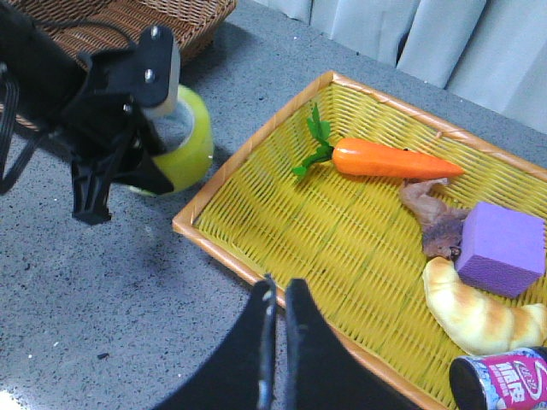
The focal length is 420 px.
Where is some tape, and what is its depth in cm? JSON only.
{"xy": [186, 145], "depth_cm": 38.7}
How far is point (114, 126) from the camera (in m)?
0.306
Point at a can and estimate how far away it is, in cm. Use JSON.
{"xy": [500, 379], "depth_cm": 31.0}
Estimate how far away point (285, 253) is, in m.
0.420
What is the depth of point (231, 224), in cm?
41.0
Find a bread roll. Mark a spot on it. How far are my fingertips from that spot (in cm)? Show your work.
Where the fingertips would meet: at (279, 309), depth ~ 11.7 cm
Bread roll: at (479, 312), depth ~ 35.5 cm
Forward = object depth - fingertip depth = 35.5 - 11.7 = 23.8 cm
Right of the fingertips ~ 17.0 cm
Down from the fingertips ~ 6.6 cm
Total distance = sqrt(forward**2 + right**2 + down**2) = sqrt(23.8**2 + 17.0**2 + 6.6**2) = 30.0 cm
